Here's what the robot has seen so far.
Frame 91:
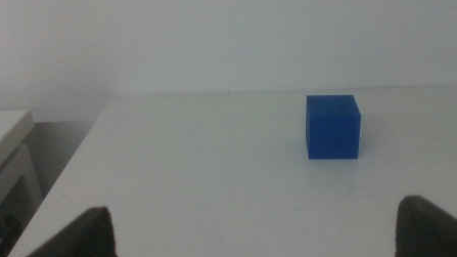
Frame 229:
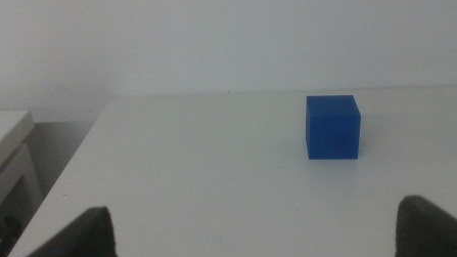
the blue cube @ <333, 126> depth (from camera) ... 46.0 cm
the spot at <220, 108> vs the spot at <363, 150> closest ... the spot at <363, 150>
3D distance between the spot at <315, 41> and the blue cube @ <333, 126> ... 18.4 cm
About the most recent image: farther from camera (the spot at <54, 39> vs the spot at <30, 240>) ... the spot at <54, 39>
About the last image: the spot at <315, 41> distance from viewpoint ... 60.5 cm
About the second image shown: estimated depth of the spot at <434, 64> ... 60.6 cm
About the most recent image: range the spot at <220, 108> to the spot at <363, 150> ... 20.5 cm
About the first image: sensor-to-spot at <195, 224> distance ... 40.8 cm
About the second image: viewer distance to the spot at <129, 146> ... 54.4 cm
